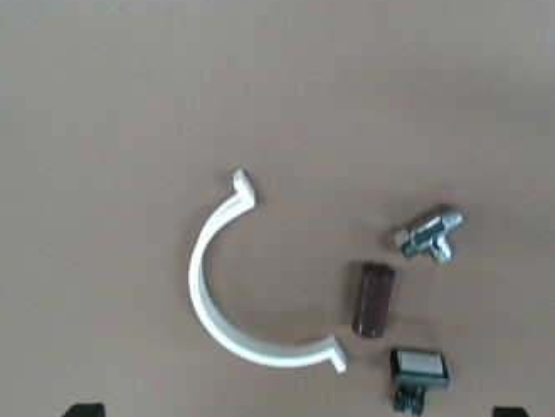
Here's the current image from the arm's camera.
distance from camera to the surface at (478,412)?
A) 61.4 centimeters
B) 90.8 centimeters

A) 61.4 centimeters

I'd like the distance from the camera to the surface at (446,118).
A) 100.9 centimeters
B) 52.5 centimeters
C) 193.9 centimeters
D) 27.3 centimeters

B) 52.5 centimeters

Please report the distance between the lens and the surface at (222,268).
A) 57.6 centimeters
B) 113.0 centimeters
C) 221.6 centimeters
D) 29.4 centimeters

A) 57.6 centimeters

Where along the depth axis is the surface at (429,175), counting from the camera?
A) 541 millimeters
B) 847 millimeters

A) 541 millimeters

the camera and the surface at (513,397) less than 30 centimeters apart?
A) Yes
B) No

B) No

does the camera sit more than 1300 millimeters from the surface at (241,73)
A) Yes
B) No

B) No

